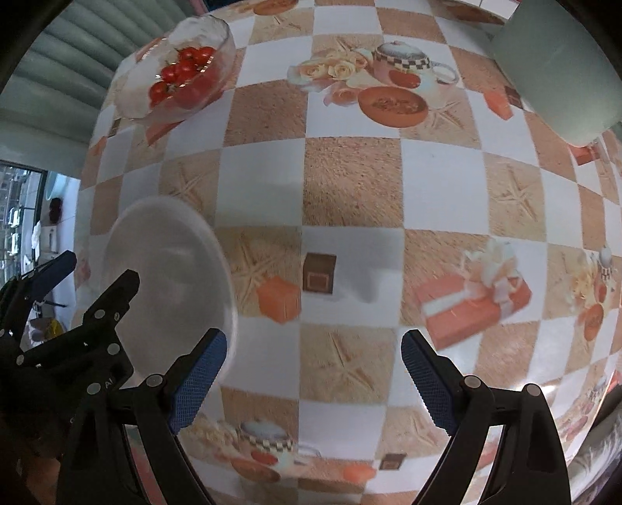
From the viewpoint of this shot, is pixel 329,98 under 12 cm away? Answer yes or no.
No.
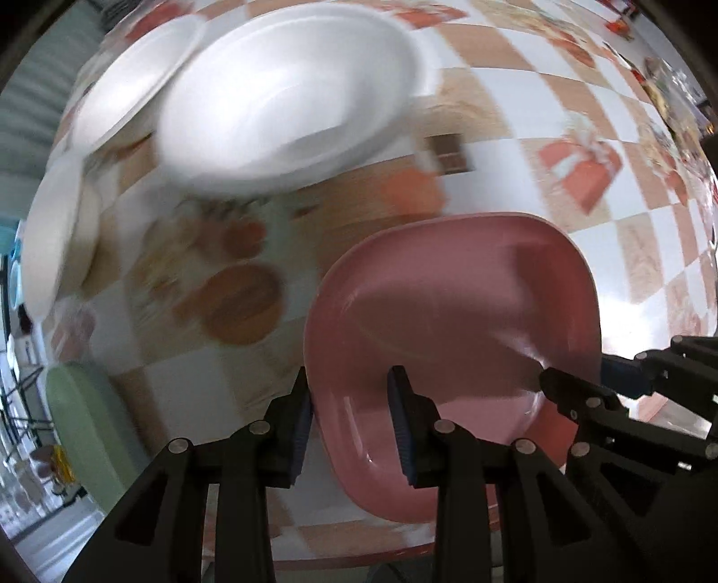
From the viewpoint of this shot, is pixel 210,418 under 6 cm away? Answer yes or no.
No.
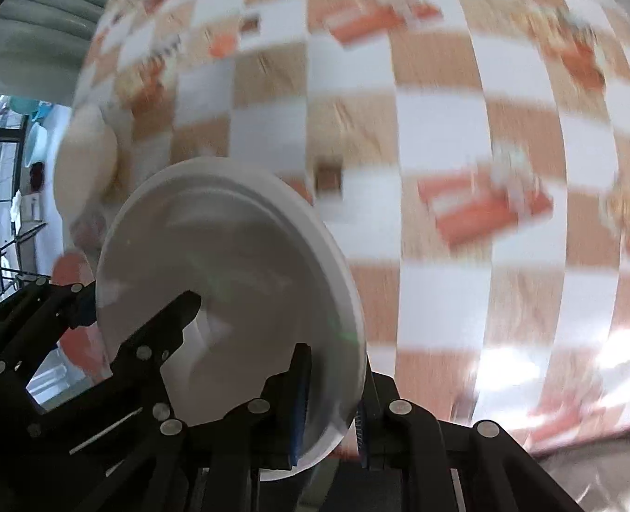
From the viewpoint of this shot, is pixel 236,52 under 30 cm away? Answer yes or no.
Yes.
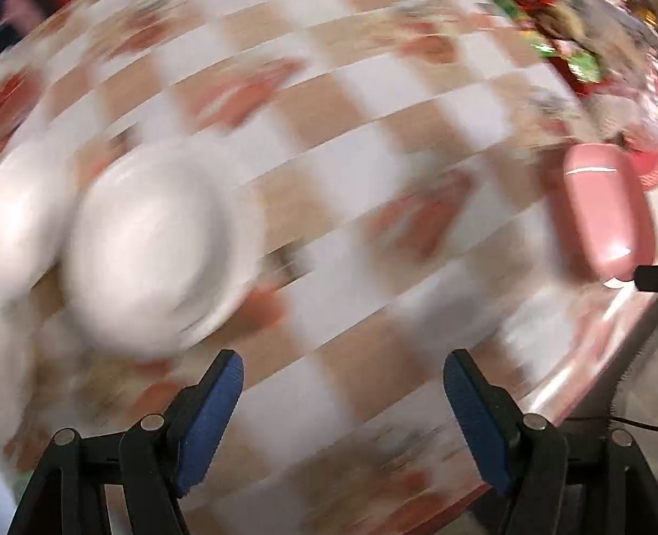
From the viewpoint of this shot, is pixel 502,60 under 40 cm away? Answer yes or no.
Yes.
